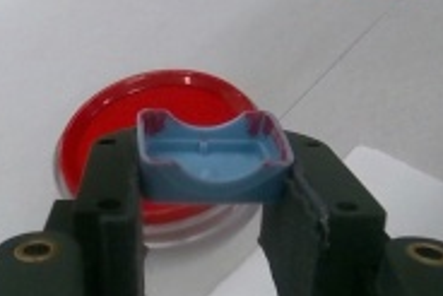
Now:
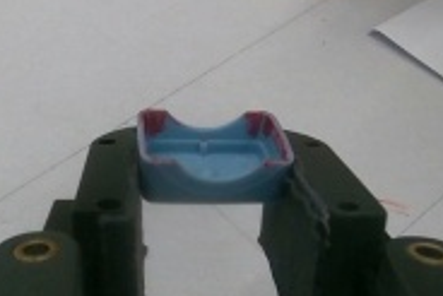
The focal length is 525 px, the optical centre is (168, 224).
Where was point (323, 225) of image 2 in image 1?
on the gripper
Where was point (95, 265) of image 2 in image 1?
on the gripper
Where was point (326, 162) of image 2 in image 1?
on the gripper
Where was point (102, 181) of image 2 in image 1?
on the gripper
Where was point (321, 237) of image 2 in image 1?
on the gripper
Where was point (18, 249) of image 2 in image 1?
on the gripper
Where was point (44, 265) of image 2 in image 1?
on the gripper
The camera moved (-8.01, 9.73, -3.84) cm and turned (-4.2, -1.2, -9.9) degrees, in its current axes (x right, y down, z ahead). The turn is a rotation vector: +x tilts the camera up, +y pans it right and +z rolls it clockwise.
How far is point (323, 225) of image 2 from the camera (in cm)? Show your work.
Same point in image 1: it moves with the camera, so can't triangulate
Estimated depth ≈ 8.0 cm
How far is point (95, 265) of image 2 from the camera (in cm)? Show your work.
Same point in image 1: it moves with the camera, so can't triangulate
Estimated depth ≈ 8.0 cm
